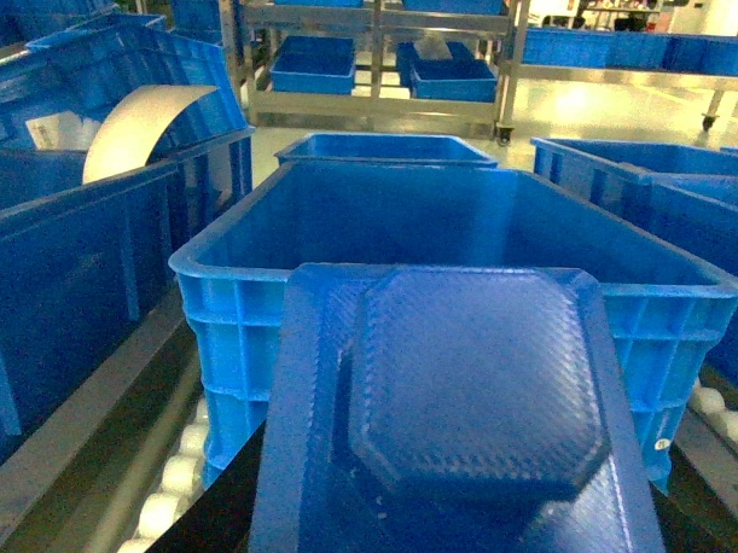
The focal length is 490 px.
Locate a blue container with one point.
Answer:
(227, 268)

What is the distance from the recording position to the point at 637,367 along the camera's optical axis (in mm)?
274

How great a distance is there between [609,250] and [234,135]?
0.715 m

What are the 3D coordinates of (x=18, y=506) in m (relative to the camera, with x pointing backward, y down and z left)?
(-0.285, 0.134, 0.203)

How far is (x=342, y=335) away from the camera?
6.6 cm

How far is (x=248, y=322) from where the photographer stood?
0.844 ft

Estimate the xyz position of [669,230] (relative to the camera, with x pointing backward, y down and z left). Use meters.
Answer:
(-0.572, -0.056, -0.359)

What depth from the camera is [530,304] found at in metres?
0.067

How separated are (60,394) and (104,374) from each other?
0.036 metres

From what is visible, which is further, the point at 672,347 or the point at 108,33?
the point at 108,33

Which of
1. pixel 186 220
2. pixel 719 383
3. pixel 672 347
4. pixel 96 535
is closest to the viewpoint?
pixel 672 347

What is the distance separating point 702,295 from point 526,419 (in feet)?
0.801

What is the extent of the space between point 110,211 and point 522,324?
0.494 meters

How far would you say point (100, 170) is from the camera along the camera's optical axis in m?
0.578

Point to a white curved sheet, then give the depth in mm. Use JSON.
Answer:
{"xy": [137, 121], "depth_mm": 580}

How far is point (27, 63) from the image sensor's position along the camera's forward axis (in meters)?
0.621

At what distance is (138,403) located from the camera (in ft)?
1.346

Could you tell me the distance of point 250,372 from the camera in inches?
10.80

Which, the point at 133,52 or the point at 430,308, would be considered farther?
the point at 133,52
